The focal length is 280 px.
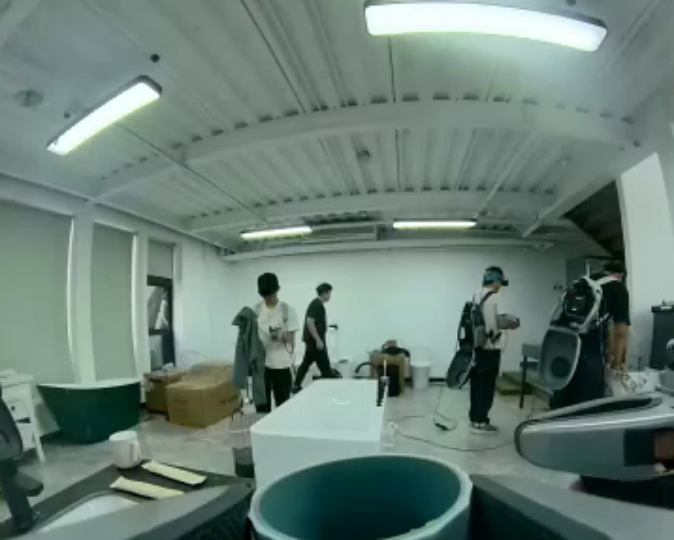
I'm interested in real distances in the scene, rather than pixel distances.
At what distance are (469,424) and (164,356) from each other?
4728 mm

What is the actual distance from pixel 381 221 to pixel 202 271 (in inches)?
130.56

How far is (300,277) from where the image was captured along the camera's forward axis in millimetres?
5423

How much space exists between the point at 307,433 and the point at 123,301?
3573 mm

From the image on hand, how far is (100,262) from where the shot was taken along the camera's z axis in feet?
10.574

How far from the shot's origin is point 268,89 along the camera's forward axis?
2126mm

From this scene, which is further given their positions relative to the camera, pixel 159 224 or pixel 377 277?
pixel 377 277

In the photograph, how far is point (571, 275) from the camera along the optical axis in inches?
166.00

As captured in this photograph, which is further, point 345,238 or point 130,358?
point 345,238

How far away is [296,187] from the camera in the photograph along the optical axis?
3808 mm

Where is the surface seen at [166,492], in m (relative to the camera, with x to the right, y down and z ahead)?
(-0.450, 0.526, 0.513)

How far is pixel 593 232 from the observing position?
334.2 cm

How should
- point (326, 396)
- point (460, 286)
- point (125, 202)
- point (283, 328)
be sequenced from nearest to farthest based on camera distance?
1. point (326, 396)
2. point (283, 328)
3. point (125, 202)
4. point (460, 286)

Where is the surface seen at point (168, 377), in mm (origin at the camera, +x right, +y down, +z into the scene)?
(-2130, 1227, 3093)

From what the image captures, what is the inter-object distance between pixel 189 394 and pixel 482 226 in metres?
5.073

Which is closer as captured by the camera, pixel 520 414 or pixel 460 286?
pixel 520 414

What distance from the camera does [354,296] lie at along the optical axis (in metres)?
5.148

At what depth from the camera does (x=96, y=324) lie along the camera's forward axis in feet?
9.920

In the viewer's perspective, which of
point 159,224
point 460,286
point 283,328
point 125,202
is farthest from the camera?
point 460,286

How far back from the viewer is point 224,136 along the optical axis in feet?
8.413

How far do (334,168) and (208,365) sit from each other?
286.6cm

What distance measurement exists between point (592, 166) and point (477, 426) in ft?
9.859

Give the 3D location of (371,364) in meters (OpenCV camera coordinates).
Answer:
(0.560, 1.499, 4.356)
